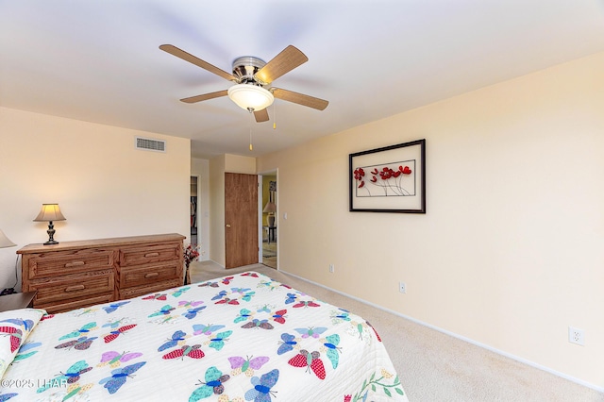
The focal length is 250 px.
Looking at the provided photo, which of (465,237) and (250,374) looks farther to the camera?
(465,237)

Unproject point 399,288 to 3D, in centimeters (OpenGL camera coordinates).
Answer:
(116, -103, -292)

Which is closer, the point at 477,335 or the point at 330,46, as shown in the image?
the point at 330,46

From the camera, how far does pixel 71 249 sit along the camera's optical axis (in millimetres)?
2576

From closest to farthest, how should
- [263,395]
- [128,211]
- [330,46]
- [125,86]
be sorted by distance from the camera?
[263,395] < [330,46] < [125,86] < [128,211]

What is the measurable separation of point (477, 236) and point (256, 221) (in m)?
4.14

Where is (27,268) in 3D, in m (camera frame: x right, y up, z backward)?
(-2.63, -0.65, -2.37)

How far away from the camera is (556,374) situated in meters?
1.92

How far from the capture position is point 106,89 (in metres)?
2.22

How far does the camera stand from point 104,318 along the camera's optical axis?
154cm

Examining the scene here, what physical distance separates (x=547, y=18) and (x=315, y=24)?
1.32m

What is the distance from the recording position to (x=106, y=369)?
1.06 metres

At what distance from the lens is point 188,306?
1732 millimetres

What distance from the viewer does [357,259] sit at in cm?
340

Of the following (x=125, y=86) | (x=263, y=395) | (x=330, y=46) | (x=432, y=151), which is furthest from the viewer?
(x=432, y=151)

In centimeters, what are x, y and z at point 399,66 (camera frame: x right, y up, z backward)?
(75, 103, -189)

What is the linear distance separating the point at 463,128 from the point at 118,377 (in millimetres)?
3065

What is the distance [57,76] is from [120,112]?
76 cm

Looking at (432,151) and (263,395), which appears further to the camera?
(432,151)

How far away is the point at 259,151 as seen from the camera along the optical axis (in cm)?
480

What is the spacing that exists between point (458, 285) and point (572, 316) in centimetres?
77

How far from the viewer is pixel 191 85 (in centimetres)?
216

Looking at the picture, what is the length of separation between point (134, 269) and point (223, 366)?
245 cm
